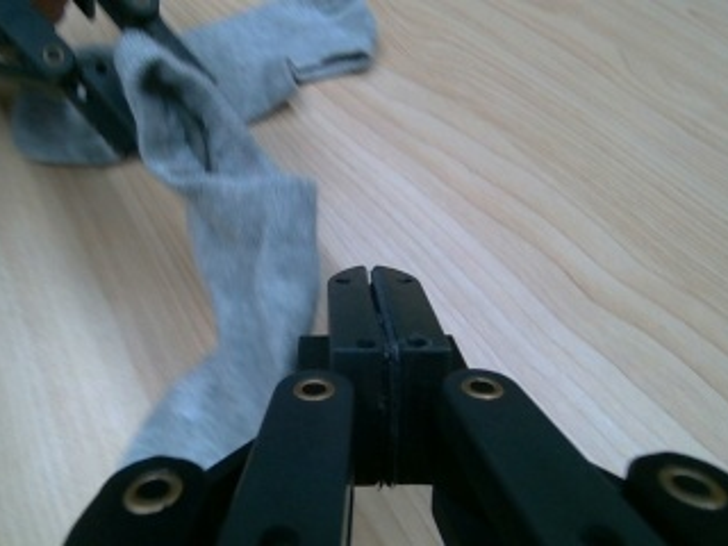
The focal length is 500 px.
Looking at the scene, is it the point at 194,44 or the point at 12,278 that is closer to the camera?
the point at 12,278

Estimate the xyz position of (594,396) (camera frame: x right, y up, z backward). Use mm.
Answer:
(72, -39, -161)

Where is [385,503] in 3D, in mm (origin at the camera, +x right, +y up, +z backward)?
(6, -65, -140)

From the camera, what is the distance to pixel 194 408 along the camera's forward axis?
144 mm

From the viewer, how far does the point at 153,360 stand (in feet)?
0.520

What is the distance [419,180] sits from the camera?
0.682 ft

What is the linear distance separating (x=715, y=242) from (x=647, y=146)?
53mm

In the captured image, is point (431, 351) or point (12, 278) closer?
point (431, 351)

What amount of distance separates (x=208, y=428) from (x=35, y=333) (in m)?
0.075

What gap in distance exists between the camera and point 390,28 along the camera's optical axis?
0.882 feet

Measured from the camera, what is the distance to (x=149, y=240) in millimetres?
184

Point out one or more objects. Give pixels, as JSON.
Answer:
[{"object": "sock", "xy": [246, 240]}]

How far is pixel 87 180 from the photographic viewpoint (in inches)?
7.84

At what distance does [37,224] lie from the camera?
0.610ft

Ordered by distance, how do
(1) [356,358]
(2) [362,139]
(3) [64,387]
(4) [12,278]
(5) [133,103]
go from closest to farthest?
(1) [356,358] < (5) [133,103] < (3) [64,387] < (4) [12,278] < (2) [362,139]

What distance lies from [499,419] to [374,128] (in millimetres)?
182

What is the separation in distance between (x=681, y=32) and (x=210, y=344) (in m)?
0.291

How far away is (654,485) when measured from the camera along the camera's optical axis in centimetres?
5.6
